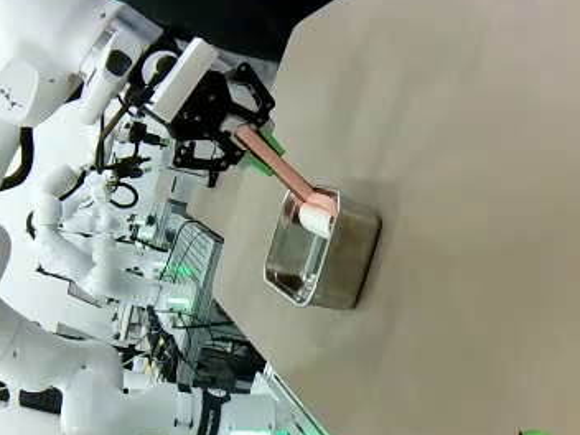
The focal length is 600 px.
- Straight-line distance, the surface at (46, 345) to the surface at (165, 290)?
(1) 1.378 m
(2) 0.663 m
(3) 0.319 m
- 1
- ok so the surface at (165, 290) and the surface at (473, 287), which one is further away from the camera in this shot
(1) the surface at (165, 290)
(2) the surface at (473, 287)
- 1
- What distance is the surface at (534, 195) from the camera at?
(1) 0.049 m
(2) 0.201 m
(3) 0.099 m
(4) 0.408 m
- 4
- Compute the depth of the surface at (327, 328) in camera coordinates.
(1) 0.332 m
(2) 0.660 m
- 2
